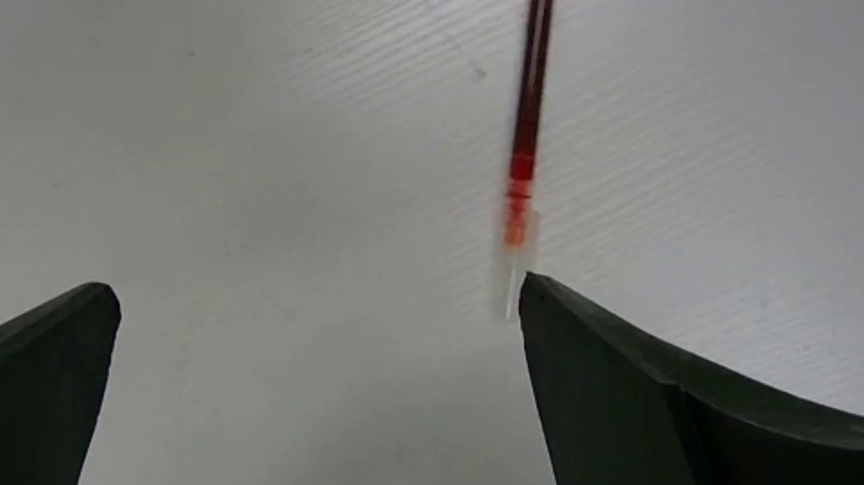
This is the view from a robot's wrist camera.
[request] I need to line up with the red pen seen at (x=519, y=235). How far sideways? [centimetres] No need to be exact.
[reply] Looks like 8 centimeters right.
[request] How far does the red pen lie from the point of view of this shot? [centimetres] No need to be exact.
[reply] It's 29 centimeters away.
